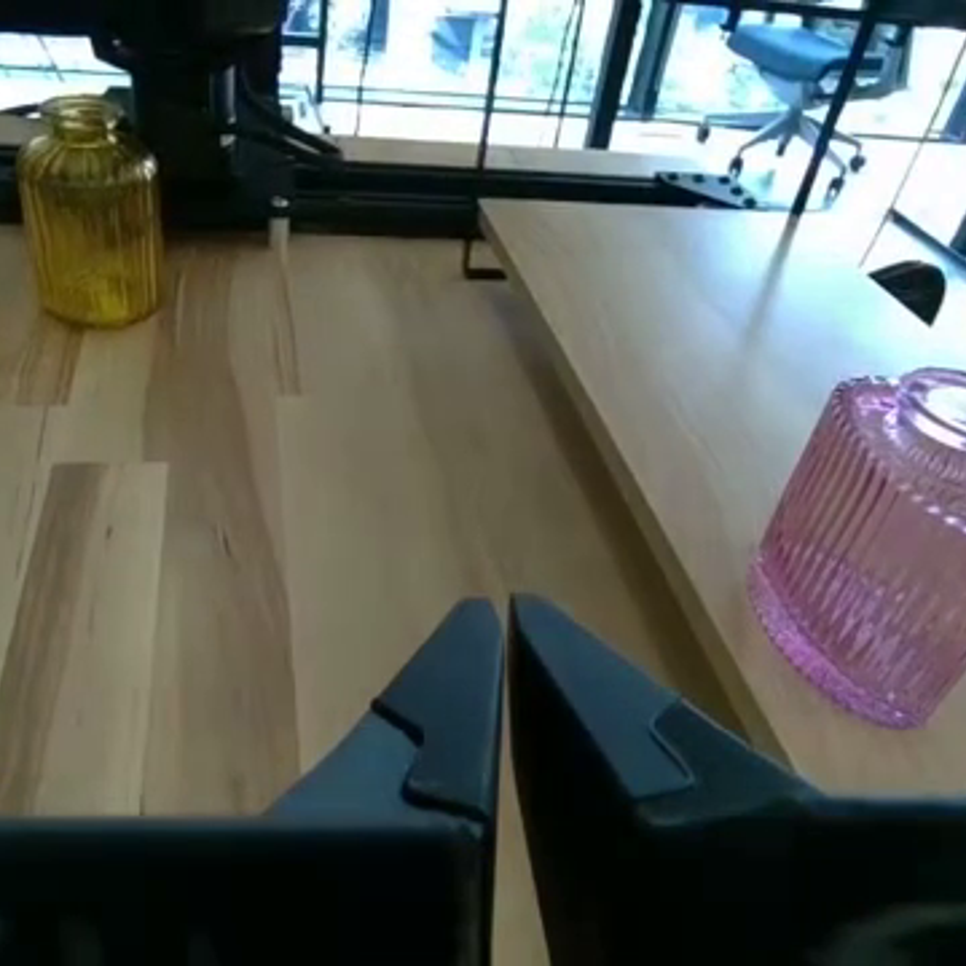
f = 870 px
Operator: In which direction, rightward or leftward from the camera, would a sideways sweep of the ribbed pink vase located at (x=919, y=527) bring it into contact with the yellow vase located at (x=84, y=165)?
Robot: Leftward.
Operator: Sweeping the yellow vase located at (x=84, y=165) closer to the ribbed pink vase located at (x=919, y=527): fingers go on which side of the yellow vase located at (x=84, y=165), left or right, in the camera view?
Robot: Left.
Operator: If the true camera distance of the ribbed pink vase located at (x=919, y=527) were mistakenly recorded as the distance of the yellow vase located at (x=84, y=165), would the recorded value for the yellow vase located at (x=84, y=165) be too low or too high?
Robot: Too low.
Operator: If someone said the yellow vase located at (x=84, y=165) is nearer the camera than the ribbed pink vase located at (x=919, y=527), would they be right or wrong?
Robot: Wrong.
